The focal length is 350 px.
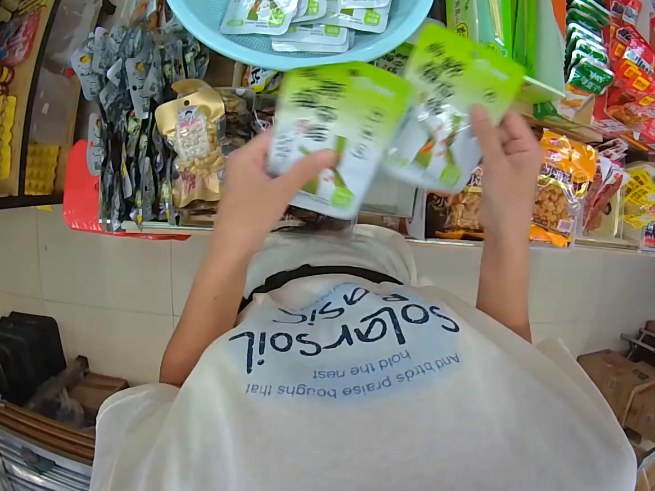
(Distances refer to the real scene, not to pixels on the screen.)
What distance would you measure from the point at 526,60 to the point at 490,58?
0.211 metres

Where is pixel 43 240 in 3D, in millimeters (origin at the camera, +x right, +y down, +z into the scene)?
(-1479, -42, 1356)

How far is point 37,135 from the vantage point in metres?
0.963

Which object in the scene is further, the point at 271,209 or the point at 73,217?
the point at 73,217

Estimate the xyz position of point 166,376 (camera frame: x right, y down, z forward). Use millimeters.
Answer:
(-189, 152, 355)

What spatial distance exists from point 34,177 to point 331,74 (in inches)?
63.26

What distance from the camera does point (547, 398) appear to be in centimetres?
19.1

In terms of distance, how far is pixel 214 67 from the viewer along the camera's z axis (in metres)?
0.529

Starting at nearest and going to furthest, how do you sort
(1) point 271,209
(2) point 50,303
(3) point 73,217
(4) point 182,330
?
(1) point 271,209
(4) point 182,330
(3) point 73,217
(2) point 50,303

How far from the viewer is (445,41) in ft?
0.824

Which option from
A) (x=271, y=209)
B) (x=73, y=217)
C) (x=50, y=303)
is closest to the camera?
(x=271, y=209)

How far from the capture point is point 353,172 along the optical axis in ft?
1.040

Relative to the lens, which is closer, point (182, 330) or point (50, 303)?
point (182, 330)

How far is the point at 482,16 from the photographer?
333 millimetres

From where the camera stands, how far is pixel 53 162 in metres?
1.135

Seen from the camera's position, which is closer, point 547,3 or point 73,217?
point 547,3

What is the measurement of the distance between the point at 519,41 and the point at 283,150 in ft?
1.177

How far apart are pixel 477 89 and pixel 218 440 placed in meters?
0.344

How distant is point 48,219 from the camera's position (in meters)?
1.315

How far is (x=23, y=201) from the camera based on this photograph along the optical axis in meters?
0.908

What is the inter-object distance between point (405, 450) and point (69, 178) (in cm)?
119.6

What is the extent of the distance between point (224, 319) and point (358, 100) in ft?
0.783

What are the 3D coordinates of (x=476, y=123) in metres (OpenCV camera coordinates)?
(0.137, -0.113, 0.285)
